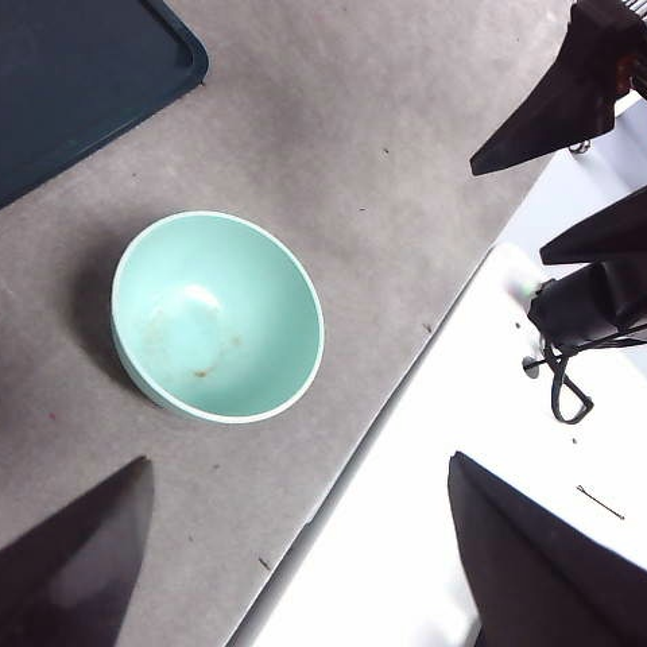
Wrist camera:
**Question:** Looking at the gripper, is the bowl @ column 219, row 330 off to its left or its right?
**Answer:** Left.

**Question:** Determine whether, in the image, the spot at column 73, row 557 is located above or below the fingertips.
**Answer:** Below.

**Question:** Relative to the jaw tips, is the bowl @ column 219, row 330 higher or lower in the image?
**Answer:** Higher.

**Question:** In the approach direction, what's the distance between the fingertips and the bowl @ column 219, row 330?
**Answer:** 10 in.

